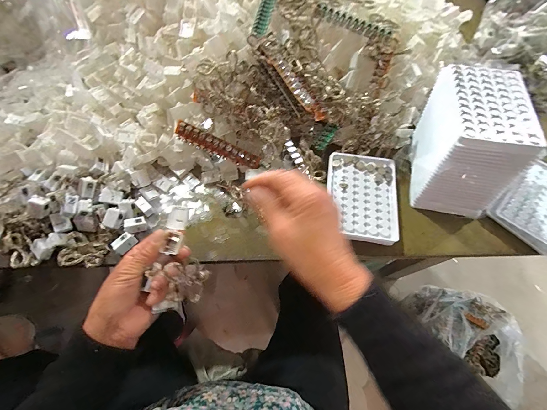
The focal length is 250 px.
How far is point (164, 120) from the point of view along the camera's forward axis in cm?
40.2

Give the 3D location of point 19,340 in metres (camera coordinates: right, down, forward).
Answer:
(-0.839, 0.448, 0.826)

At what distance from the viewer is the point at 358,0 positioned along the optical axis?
38.8 cm

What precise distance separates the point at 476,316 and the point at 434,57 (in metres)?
0.86

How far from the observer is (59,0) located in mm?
399

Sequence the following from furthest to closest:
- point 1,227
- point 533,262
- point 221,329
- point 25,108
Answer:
point 533,262 → point 221,329 → point 25,108 → point 1,227

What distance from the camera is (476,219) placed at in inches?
14.11

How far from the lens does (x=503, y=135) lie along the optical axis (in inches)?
10.54

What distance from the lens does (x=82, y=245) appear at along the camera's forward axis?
332mm

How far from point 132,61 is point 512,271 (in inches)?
60.84

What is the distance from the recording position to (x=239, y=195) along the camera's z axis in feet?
1.20

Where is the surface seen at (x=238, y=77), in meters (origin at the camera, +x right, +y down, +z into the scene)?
(-0.052, -0.188, 0.368)

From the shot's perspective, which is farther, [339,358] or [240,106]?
[339,358]

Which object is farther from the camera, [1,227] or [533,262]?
[533,262]

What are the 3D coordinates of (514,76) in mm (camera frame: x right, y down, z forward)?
(298, -158, 308)

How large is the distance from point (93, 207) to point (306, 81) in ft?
1.18

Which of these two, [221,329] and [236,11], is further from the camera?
[221,329]

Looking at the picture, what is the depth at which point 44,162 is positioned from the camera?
352 millimetres

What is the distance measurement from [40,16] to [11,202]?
0.989 ft

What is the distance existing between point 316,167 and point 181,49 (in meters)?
0.28

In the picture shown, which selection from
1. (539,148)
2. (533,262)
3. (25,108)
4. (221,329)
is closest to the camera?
(539,148)

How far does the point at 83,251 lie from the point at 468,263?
1.50m

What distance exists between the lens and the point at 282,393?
33.5cm
